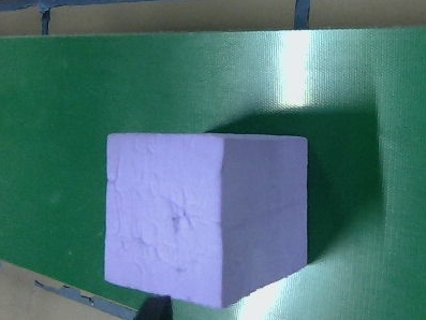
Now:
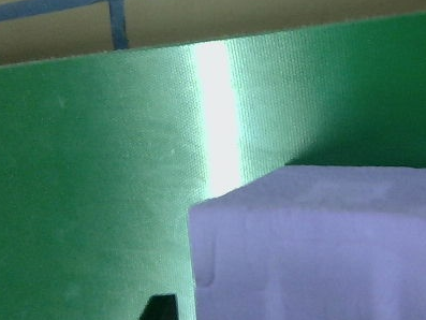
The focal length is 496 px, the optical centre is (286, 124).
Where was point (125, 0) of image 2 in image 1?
out of view
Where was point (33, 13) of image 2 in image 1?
out of view
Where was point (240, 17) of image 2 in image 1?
out of view
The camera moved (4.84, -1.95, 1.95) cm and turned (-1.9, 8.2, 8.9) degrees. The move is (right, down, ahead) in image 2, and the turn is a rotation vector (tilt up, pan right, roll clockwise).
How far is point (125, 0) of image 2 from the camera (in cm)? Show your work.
Match in image 1: out of view, so can't triangulate
Depth ≈ 26.8 cm
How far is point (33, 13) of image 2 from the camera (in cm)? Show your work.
Match in image 1: out of view, so can't triangulate
Depth ≈ 29.3 cm
